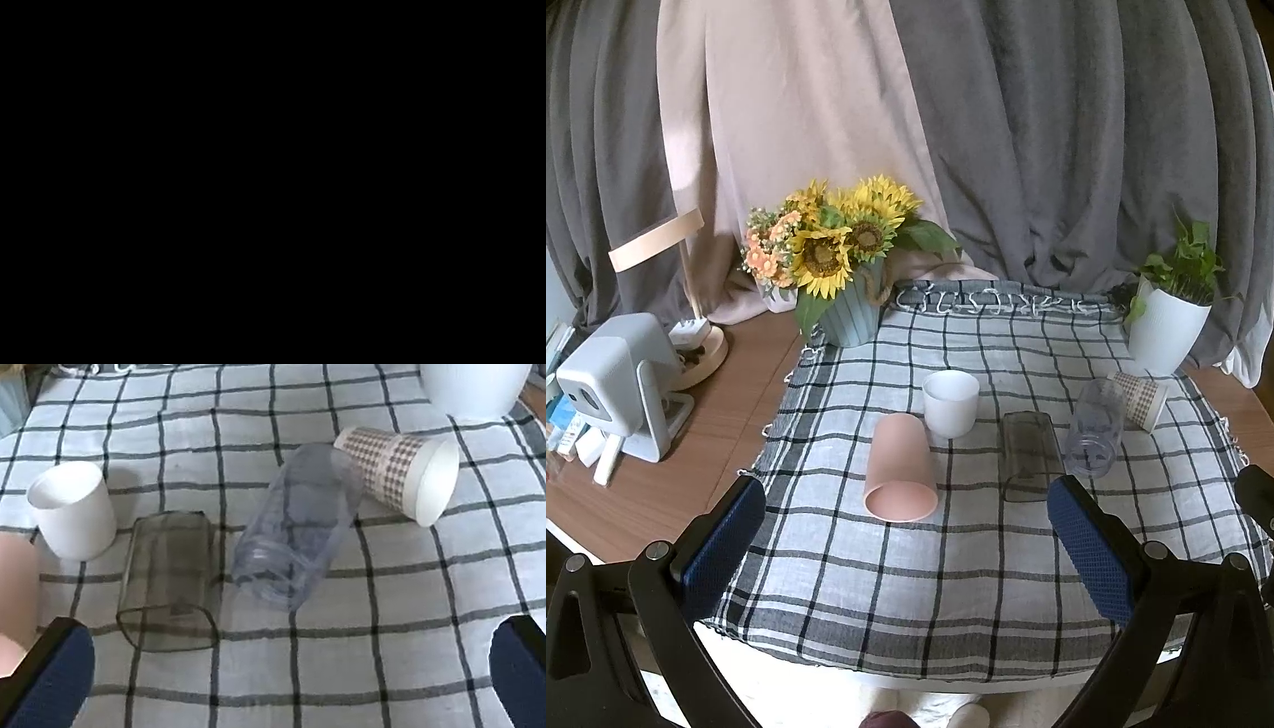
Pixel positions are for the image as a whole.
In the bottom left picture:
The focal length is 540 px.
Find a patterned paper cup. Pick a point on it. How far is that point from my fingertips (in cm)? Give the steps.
Where the fingertips would meet: pixel (295, 622), depth: about 12.9 cm
Patterned paper cup: pixel (402, 467), depth: about 40.8 cm
Ahead = object depth - fingertip depth = 40.8 - 12.9 = 27.9 cm
Right of the fingertips: about 8.4 cm
Down from the fingertips: about -4.1 cm
Straight-line distance = sqrt(ahead^2 + right^2 + down^2) = sqrt(27.9^2 + 8.4^2 + (-4.1)^2) = 29.4 cm
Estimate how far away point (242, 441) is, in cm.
53.3
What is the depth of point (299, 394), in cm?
58.3
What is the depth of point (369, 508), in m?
0.454
